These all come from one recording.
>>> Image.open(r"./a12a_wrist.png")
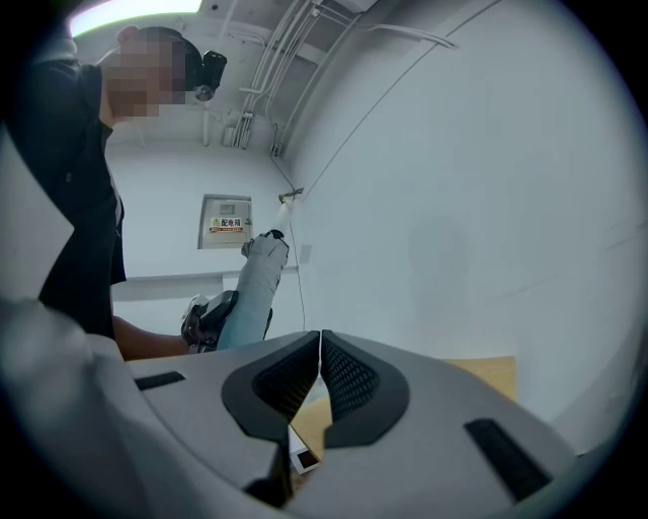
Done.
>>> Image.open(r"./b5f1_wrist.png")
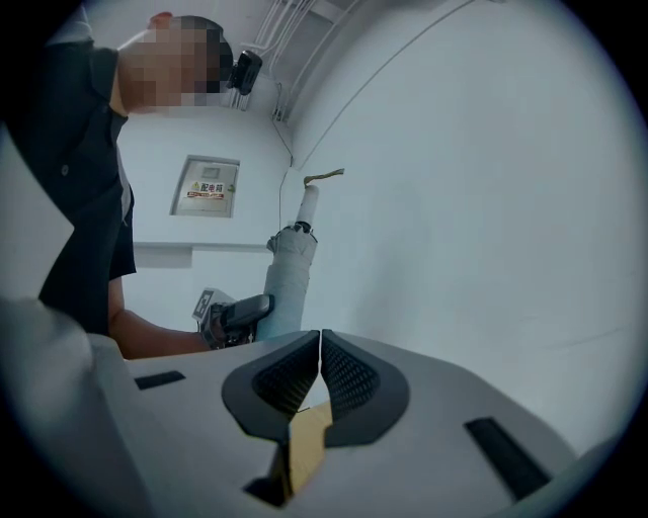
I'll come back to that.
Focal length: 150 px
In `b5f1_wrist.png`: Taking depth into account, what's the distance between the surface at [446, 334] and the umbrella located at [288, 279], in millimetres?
About 444 millimetres, straight-line.

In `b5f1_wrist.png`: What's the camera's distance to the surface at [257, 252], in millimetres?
Maybe 1090 millimetres.

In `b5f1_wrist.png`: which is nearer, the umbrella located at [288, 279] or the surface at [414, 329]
It's the umbrella located at [288, 279].

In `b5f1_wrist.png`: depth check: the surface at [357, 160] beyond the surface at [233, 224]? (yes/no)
No.

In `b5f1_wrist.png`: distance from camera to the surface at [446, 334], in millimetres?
Roughly 329 millimetres from the viewpoint.

